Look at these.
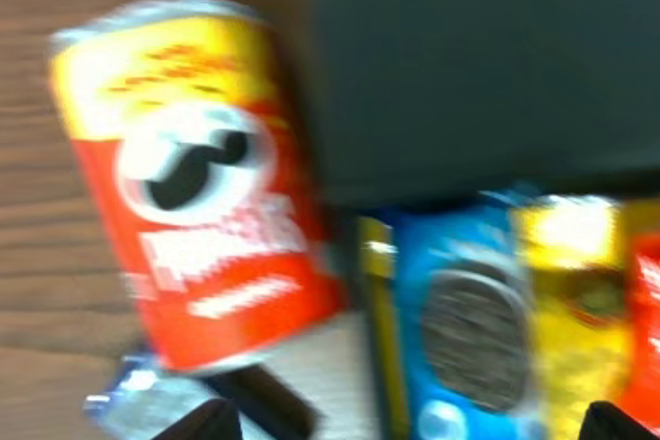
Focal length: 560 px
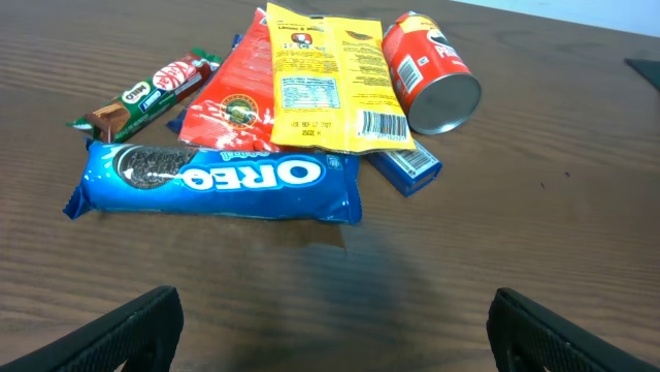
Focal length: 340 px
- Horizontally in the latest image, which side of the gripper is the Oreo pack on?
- left
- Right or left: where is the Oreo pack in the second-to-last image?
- right
